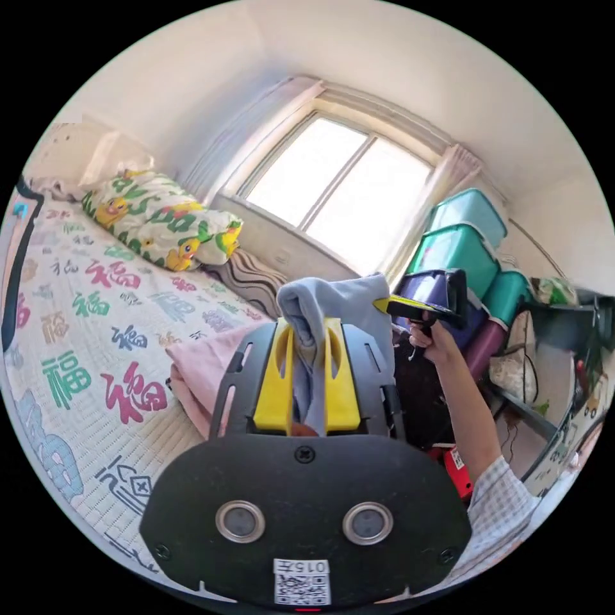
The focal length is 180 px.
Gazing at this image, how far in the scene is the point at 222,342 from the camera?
0.40 metres

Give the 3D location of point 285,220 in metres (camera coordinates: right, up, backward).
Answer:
(-0.240, 0.911, -1.614)

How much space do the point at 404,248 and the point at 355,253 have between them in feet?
1.91

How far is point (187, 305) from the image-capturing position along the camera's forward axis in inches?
25.75

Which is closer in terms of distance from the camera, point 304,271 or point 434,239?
point 434,239

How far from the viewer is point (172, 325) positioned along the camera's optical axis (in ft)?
1.60

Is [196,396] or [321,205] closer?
[196,396]

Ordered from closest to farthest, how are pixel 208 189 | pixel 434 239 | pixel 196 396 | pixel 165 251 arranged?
pixel 196 396, pixel 165 251, pixel 434 239, pixel 208 189

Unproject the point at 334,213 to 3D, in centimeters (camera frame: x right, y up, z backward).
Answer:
(25.7, 106.7, -173.4)

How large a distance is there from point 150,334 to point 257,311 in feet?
2.63

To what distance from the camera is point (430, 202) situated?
1204mm

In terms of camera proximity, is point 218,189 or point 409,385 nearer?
point 409,385

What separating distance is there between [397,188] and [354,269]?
3.856 ft

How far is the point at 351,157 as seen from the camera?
161.0 centimetres

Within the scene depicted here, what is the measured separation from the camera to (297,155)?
5.507 feet

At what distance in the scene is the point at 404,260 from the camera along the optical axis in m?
1.25

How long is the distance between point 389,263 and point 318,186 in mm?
1221

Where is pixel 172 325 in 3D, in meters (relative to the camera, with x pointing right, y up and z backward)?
(-0.451, -0.038, -0.486)

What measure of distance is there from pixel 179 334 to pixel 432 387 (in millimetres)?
1239

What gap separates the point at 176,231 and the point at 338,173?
1.78m

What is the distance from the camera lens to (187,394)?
10.67 inches

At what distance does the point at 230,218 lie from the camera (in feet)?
3.54

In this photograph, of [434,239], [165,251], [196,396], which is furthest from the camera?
[434,239]
